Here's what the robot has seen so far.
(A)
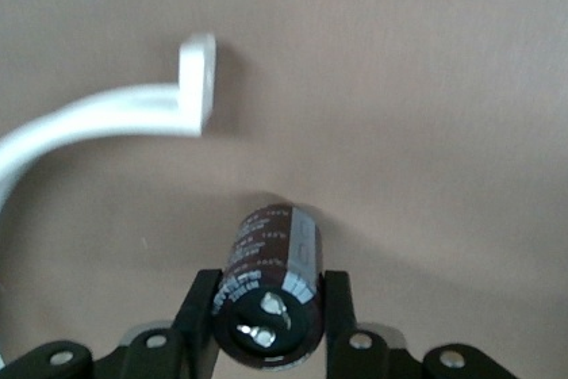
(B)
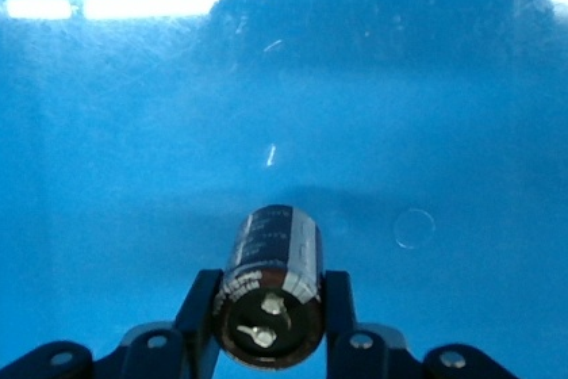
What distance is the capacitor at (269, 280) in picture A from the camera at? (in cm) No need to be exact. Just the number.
13
